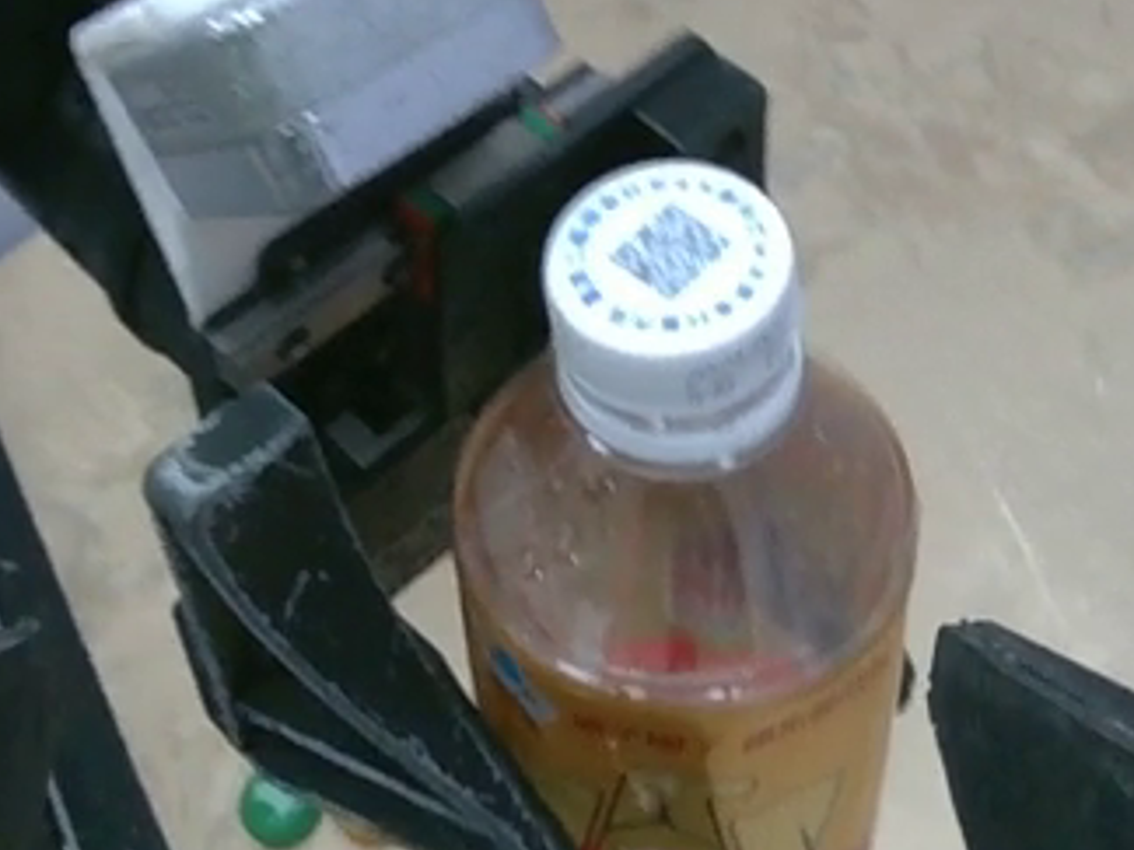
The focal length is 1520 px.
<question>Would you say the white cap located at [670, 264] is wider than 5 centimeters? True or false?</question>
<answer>false</answer>
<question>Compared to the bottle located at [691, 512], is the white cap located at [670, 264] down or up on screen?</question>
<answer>up</answer>
